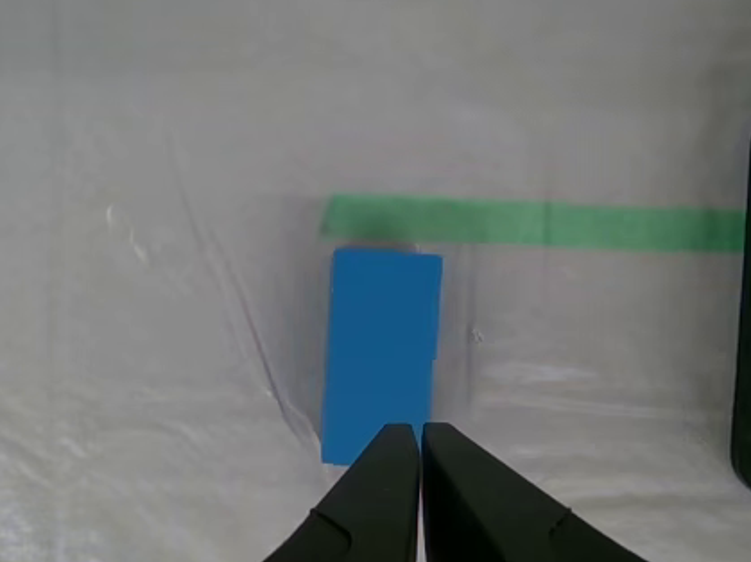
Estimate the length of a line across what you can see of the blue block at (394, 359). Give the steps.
Real size ≈ 4.0 cm
Edge pixels: (326, 355), (434, 362)
Size in the image = sqrt((434 - 326)^2 + (362 - 355)^2) = 108 px
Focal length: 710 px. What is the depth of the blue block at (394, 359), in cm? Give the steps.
Depth = focal length * real size / size in the image = 710 * 4.0 / 108 = 26.3 cm
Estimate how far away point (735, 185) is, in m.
0.300
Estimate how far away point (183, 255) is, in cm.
28.8
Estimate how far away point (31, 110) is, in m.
0.281
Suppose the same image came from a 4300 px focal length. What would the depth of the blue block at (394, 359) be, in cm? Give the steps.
Depth = focal length * real size / size in the image = 4300 * 4.0 / 108 = 159.3 cm
